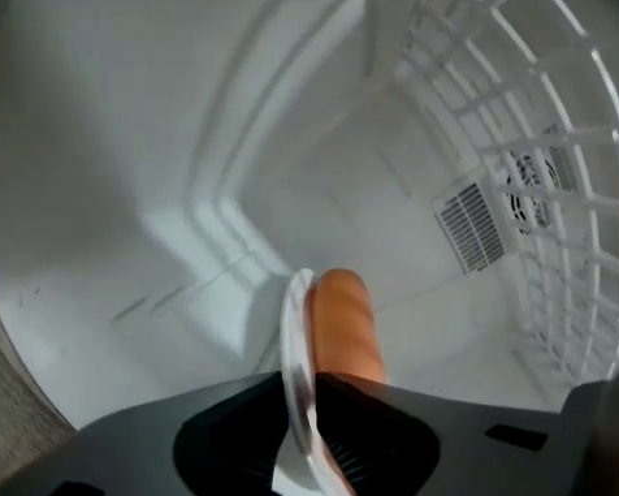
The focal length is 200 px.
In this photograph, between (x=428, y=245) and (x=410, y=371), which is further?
(x=410, y=371)

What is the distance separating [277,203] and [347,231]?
0.074 m

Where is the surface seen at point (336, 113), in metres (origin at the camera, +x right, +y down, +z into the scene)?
(0.024, -0.118, 0.159)

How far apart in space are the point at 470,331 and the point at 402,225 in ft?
0.542

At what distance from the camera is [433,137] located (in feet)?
0.497

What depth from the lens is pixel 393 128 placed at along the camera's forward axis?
156 millimetres

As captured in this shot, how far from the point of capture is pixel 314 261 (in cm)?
20.4

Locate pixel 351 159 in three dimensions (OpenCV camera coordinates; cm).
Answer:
(3.7, -7.9, 17.0)

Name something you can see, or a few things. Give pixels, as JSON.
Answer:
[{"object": "plate", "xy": [299, 337]}, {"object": "food", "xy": [345, 324]}]

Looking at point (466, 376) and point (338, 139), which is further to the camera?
point (466, 376)

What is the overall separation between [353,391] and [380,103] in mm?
208

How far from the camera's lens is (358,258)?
0.195 meters

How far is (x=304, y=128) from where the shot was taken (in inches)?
6.48

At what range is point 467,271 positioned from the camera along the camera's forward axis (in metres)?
0.177

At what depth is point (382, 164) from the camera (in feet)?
0.547

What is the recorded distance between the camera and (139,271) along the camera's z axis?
154 millimetres

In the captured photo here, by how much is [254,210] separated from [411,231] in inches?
6.18
